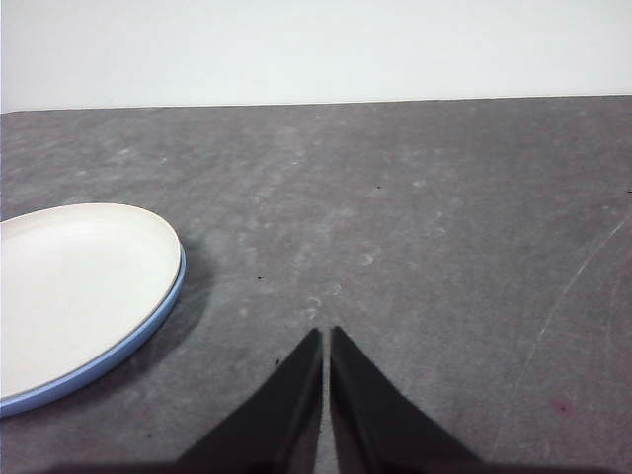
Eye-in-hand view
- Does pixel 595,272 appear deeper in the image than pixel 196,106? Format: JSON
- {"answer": false}
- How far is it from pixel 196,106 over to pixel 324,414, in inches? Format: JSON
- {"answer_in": 26}
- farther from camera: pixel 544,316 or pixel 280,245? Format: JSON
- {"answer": "pixel 280,245"}
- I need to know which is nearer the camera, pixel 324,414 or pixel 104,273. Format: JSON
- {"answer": "pixel 324,414"}
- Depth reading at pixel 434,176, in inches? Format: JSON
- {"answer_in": 18}
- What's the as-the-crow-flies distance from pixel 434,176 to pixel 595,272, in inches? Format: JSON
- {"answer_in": 7}
